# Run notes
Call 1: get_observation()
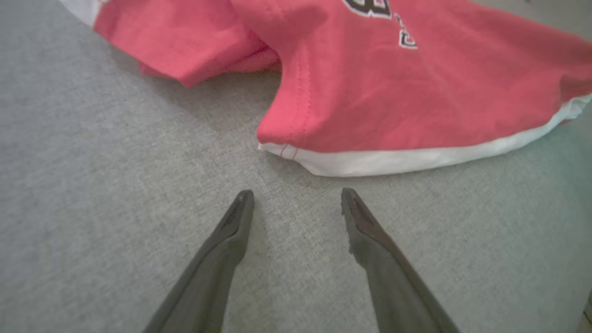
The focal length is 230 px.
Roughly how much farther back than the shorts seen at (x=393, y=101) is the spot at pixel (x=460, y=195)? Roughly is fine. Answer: About 3 centimeters
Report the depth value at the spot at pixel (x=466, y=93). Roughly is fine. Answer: About 15 centimeters
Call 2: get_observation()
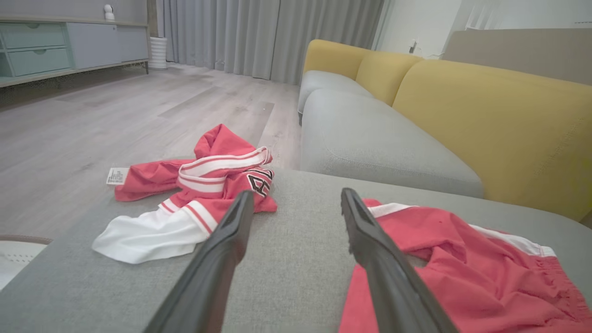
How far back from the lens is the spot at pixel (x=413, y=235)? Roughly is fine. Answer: About 31 centimeters
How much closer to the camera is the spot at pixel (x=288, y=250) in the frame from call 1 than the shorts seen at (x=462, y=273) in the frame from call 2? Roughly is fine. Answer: 16 centimeters
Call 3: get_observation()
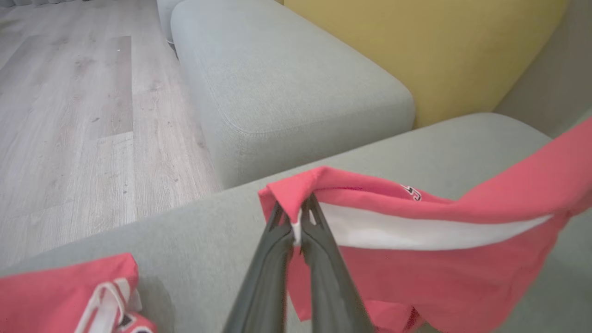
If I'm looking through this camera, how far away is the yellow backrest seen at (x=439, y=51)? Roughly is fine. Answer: About 60 centimeters
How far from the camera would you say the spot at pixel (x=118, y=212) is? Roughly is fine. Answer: About 69 centimeters
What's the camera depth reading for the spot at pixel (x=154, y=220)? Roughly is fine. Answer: About 30 centimeters
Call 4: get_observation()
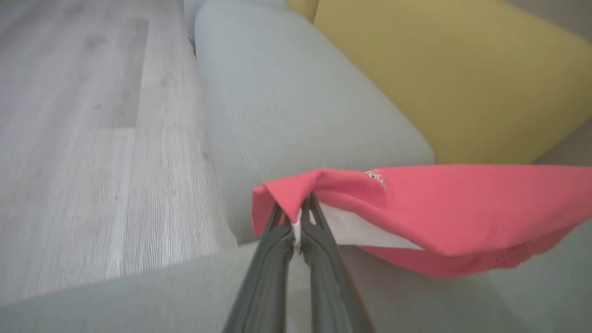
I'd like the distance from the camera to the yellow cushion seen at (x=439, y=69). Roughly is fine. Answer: About 65 centimeters
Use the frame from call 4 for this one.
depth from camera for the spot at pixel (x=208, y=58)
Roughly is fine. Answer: About 74 centimeters
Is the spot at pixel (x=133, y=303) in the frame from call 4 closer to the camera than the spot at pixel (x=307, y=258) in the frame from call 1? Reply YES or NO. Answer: NO
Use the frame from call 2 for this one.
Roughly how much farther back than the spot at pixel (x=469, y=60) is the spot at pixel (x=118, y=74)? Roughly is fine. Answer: About 99 centimeters
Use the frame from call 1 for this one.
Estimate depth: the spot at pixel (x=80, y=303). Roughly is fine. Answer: About 8 centimeters
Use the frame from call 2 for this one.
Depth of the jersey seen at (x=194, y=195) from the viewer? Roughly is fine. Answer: About 29 centimeters
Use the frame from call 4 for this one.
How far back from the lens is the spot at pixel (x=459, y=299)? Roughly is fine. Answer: About 31 centimeters
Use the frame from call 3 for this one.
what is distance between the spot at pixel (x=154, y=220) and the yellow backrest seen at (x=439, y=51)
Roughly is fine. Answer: About 77 centimeters
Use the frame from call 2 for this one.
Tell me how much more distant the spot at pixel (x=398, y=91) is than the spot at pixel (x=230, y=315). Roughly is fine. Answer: About 139 centimeters
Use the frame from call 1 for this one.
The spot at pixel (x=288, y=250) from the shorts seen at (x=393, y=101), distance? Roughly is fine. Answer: About 9 centimeters
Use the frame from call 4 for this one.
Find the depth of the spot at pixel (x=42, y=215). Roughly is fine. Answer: About 60 centimeters
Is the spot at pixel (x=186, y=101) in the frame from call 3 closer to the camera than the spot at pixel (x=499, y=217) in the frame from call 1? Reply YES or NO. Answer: NO
